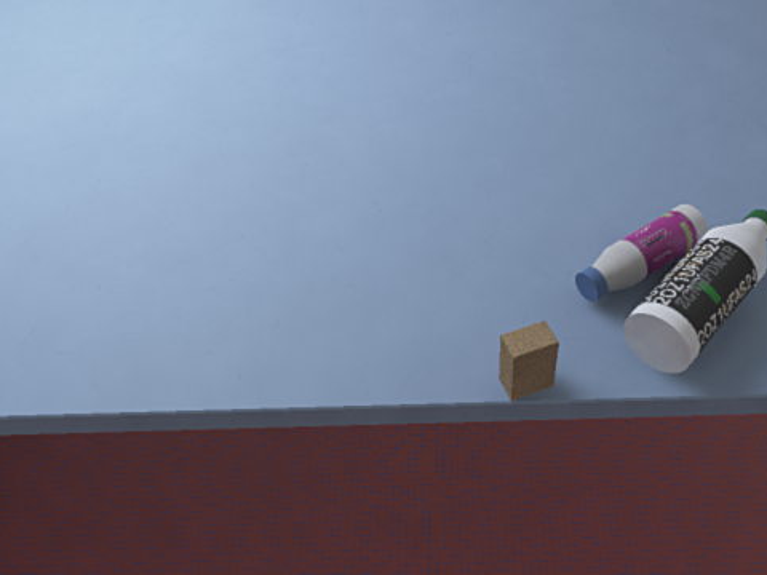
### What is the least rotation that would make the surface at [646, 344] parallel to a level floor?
90°

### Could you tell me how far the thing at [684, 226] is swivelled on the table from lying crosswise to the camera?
32°

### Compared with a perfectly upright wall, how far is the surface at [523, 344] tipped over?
89°

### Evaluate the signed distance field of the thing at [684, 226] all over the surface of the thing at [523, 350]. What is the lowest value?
8 cm

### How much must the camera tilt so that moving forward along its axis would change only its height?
42°

